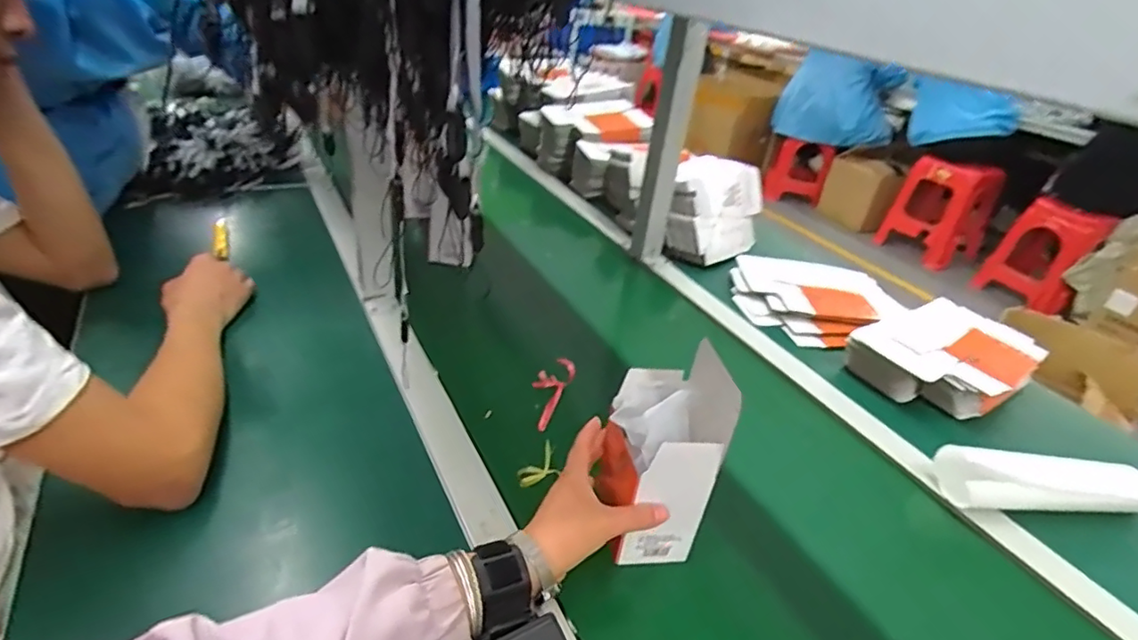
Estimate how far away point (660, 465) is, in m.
0.431
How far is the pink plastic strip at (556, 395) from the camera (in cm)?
63.7
